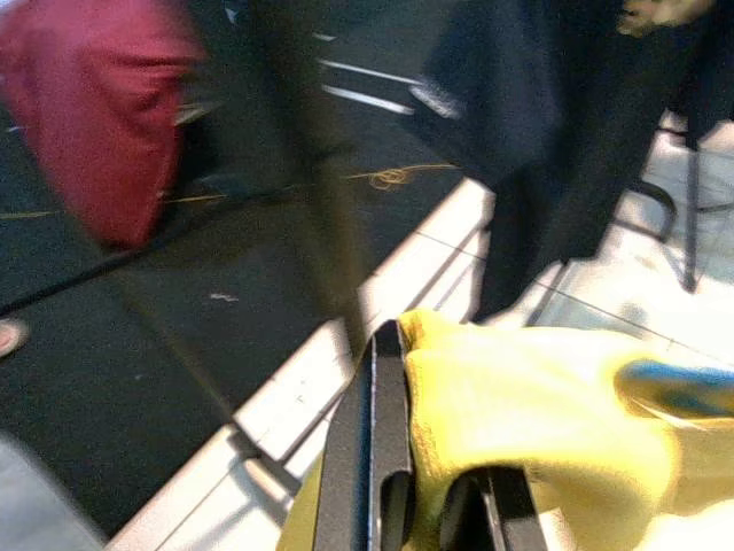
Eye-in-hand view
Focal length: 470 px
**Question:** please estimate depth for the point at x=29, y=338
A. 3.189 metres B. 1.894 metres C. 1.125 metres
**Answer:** C. 1.125 metres

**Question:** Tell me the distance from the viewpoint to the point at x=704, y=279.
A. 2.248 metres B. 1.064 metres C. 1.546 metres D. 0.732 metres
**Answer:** B. 1.064 metres

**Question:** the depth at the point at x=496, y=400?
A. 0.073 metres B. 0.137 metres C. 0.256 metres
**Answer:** A. 0.073 metres

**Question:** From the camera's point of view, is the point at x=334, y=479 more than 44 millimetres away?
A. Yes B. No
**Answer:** A. Yes

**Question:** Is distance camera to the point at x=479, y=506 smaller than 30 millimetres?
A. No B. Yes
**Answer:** A. No

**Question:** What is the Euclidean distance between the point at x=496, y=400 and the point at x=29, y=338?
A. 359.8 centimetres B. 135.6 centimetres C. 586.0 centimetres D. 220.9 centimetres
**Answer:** B. 135.6 centimetres

